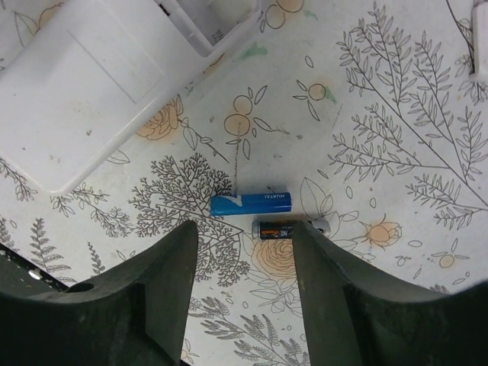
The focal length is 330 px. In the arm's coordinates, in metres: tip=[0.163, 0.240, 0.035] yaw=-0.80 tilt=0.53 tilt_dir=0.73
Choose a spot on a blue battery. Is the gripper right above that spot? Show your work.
Blue battery: at (273, 202)
Going straight down, the gripper lands at: (243, 208)
Gap right in the image ~ 0.016 m
Gap up in the image ~ 0.003 m
Image right, in the arm's axes = (cos(yaw), sin(yaw)) = (cos(-0.80), sin(-0.80)) = (0.697, -0.717)
Image up, in the arm's axes = (-sin(yaw), cos(yaw)) = (0.717, 0.697)
Move = gap right * image right + gap up * image up = 0.016 * (0.697, -0.717) + 0.003 * (0.717, 0.697) = (0.013, -0.009) m
New position = tip + move = (0.163, 0.240) + (0.013, -0.009) = (0.176, 0.231) m
Length of the move = sqrt(0.013**2 + (-0.009)**2) = 0.016 m
Lined up (within 0.02 m)? 0.016 < 0.02, so yes
